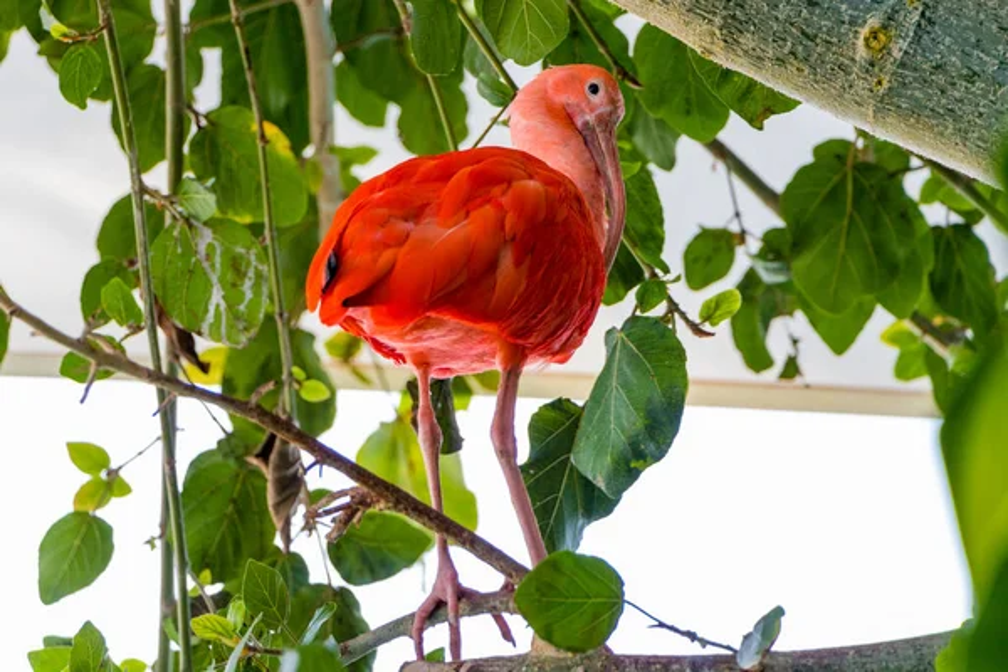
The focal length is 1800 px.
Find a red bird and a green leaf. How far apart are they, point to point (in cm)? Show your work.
Red bird: at (483, 267), depth ≈ 122.8 cm
Green leaf: at (632, 405), depth ≈ 131.8 cm
Gap across the image ≈ 14.6 cm
Depth gap = 131.8 − 122.8 = 9.0 cm
Straight-line distance = √(gap across the image² + depth gap²) = √(14.6² + 9.0²) = 17.2 cm
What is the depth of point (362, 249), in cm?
122.6
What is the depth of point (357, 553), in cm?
165.5
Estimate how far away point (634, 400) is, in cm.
131.8
